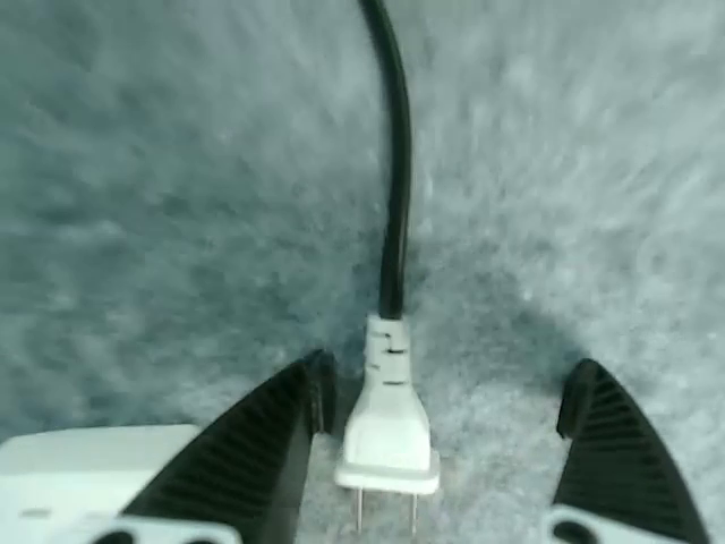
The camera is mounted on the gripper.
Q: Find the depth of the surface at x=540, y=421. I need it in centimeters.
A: It's roughly 12.1 centimetres from the lens.
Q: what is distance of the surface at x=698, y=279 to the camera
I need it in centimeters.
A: 11.2 centimetres.
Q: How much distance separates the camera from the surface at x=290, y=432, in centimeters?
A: I'd estimate 9.9 centimetres.
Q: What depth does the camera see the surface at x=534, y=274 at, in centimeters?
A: It's 11.3 centimetres away.
